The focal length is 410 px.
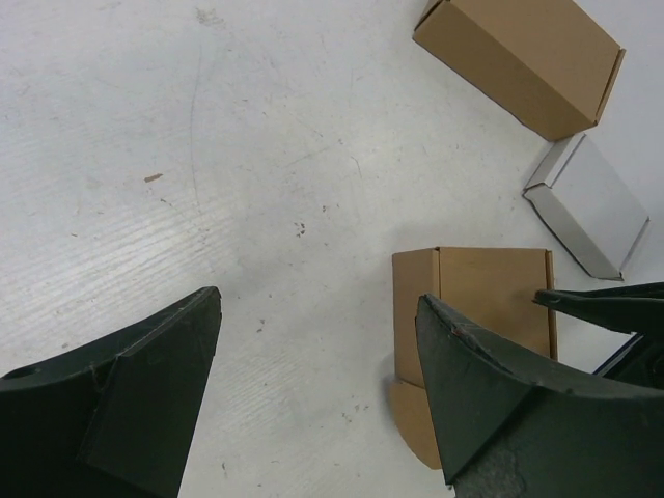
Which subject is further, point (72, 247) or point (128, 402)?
point (72, 247)

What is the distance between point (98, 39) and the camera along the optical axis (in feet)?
0.916

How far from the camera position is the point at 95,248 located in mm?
270

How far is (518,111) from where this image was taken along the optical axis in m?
0.390

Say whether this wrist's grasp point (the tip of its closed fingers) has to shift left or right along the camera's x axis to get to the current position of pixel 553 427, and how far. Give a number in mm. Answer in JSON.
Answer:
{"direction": "right", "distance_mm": 36}

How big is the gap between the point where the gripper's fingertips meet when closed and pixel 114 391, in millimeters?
80

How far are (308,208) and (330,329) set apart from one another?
97 millimetres

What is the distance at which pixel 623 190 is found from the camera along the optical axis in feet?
1.335

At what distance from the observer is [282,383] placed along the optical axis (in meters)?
0.306

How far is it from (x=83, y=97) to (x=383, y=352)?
28.9 centimetres

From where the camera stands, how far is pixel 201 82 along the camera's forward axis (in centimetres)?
30.1

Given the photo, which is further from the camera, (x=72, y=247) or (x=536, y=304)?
(x=536, y=304)

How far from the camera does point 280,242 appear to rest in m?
0.313

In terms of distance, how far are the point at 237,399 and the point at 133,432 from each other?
0.722 feet

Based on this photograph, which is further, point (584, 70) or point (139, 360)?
point (584, 70)

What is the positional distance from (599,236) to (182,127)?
388mm

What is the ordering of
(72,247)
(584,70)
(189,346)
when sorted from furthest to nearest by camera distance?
(584,70)
(72,247)
(189,346)

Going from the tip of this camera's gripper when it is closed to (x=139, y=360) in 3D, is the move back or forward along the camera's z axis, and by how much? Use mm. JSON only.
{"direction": "back", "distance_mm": 61}

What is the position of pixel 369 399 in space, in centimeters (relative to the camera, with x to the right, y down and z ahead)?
(3.2, 11.8, 32.9)

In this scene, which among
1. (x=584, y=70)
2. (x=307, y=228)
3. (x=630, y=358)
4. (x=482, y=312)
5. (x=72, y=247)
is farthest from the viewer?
(x=630, y=358)

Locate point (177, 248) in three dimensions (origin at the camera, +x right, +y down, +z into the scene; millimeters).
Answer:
(-107, -4, 288)

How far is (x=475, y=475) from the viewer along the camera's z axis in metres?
0.085

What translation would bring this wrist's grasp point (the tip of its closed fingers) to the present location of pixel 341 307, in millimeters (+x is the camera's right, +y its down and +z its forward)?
(15, 26, 176)

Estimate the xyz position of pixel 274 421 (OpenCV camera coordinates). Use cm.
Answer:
(-4.1, 12.5, 30.2)

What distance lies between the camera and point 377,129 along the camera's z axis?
0.348m

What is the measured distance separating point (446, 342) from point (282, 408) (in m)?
0.227

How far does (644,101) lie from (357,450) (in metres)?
0.503
